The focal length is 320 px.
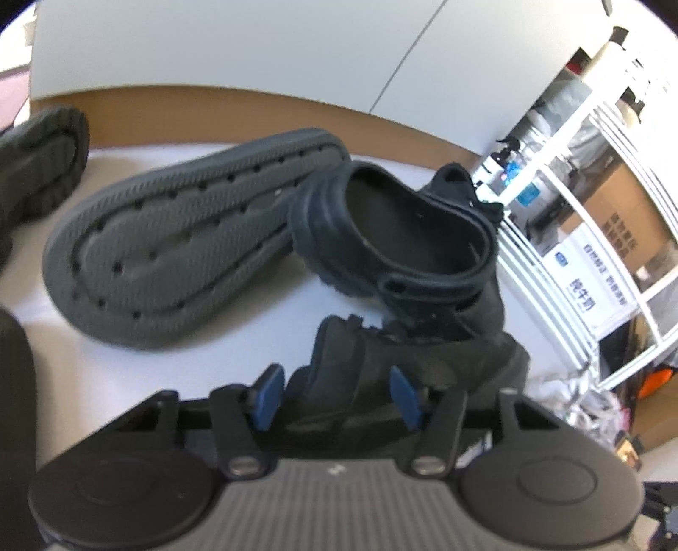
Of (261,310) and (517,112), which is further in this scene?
(517,112)

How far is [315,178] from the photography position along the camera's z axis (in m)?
0.23

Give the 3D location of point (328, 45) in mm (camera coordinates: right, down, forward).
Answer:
(-12, -326, 307)

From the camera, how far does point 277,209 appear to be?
0.24m

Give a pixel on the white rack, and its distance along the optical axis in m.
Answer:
[548,291], 0.567 m

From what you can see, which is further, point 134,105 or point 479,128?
point 479,128

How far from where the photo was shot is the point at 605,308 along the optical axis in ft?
1.87

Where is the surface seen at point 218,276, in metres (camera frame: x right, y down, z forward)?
(-0.086, -0.017, 0.215)

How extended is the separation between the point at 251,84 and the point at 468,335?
379 mm

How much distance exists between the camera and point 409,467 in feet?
0.20

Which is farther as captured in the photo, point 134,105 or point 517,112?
point 517,112

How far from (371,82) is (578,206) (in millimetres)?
432

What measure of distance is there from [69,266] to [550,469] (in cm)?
23.5

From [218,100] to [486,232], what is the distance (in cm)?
34.0

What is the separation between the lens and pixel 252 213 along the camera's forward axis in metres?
0.23

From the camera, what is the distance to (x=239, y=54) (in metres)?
0.27

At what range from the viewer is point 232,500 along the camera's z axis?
49 millimetres

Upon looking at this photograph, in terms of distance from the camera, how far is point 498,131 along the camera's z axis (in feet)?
2.10

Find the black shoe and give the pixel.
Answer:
[382, 373]
